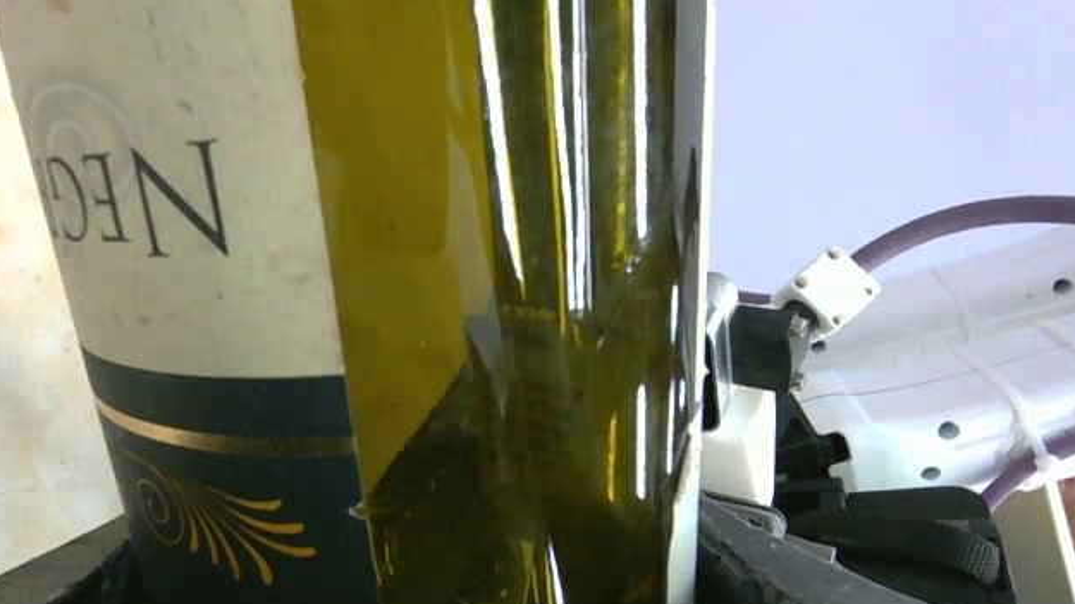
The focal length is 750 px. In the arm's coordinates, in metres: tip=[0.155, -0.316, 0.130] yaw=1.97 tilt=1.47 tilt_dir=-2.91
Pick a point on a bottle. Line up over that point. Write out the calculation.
Bottle: pixel (370, 162)
Where the gripper would land: (60, 562)
Error right in the image ≈ -0.085 m, after correcting for the viewing angle (in raw pixels, the point is right of the landing spot)
Error up in the image ≈ -0.010 m, after correcting for the viewing angle (in raw pixels, the point is above the landing spot)
Image right, in the arm's axes = (cos(yaw), sin(yaw)) = (cos(1.97), sin(1.97)) = (-0.389, 0.921)
Image up, in the arm's axes = (-sin(yaw), cos(yaw)) = (-0.921, -0.389)
Move = error right · image right + error up · image up = -0.085 · (-0.389, 0.921) + (-0.010) · (-0.921, -0.389) = (0.042, -0.074) m
New position = tip + move = (0.155, -0.316) + (0.042, -0.074) = (0.197, -0.390) m
Length of the move = √(0.042² + (-0.074)²) = 0.085 m
Lined up before moving (within 0.02 m)? 0.085 ≥ 0.02, so no
